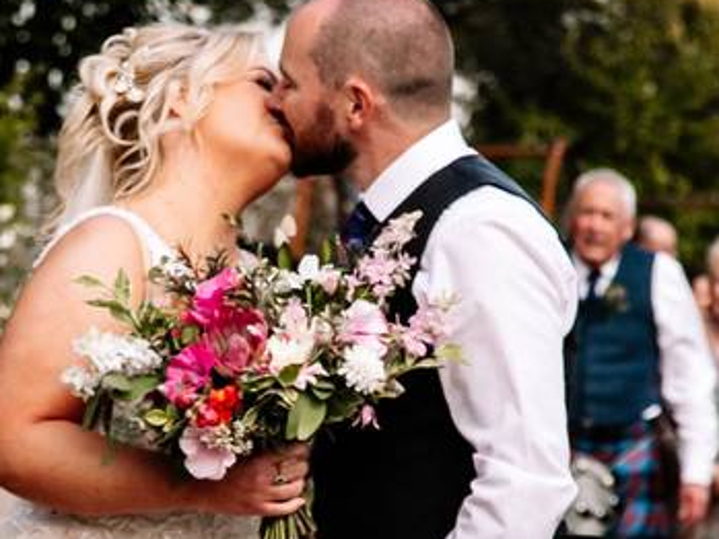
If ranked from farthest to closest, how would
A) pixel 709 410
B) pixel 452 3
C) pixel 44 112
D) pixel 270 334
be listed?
pixel 452 3 > pixel 44 112 > pixel 709 410 > pixel 270 334

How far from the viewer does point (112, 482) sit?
5.16 metres

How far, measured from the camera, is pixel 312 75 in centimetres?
529

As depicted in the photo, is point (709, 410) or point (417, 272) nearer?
point (417, 272)

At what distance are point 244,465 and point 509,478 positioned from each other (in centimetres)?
43

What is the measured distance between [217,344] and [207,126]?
57cm

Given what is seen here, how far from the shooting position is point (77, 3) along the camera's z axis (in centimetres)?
2227

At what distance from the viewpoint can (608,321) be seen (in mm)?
10899

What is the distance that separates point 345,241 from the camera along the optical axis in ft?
17.6

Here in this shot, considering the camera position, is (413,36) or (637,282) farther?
(637,282)

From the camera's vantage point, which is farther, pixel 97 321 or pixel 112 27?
pixel 112 27

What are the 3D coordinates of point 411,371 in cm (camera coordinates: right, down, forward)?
(9, 17, 517)

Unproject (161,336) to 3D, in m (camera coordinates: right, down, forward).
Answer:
(-0.32, 0.11, 5.00)

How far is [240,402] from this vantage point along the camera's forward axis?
16.2 ft

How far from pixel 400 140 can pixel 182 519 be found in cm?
77

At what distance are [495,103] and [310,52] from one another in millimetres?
27265

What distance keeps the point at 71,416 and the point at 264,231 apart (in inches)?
433

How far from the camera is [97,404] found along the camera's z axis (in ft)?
16.6

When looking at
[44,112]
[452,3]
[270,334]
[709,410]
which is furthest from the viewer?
[452,3]

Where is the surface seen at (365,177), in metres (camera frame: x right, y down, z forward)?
(0.01, -0.16, 5.38)

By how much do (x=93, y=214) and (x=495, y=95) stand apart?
27.2 meters

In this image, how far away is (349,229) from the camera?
17.8 ft

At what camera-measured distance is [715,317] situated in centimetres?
1151
